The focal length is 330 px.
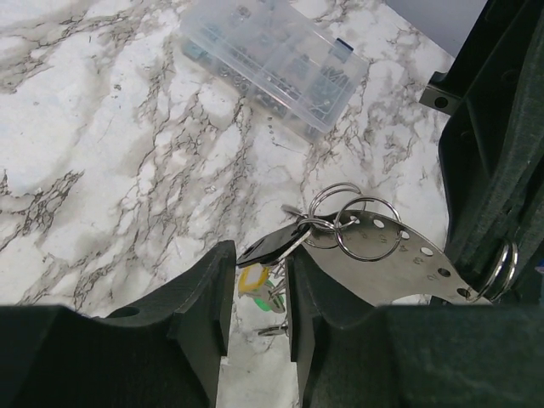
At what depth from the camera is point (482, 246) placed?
0.105 m

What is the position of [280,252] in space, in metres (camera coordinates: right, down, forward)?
(0.003, 0.020, 0.149)

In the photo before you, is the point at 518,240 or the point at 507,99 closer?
the point at 518,240

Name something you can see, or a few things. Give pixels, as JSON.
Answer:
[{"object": "clear plastic box", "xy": [272, 59]}, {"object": "black key", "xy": [274, 244]}]

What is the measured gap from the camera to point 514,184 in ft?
0.333

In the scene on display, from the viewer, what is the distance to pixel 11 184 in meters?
0.277

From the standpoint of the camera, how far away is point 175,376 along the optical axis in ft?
0.205

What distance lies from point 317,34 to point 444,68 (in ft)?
0.898

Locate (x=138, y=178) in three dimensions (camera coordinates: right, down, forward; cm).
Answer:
(-13.0, -2.9, 31.7)

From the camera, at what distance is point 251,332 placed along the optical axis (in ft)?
0.988

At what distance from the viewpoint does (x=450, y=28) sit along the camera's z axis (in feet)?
1.931

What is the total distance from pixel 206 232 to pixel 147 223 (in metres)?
0.054

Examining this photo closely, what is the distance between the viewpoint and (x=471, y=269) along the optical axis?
107 mm

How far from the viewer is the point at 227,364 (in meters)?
0.284

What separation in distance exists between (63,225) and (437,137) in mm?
490

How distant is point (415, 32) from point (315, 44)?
0.858 ft

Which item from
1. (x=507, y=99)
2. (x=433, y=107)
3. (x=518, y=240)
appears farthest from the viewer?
(x=433, y=107)

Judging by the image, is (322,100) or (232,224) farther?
(322,100)
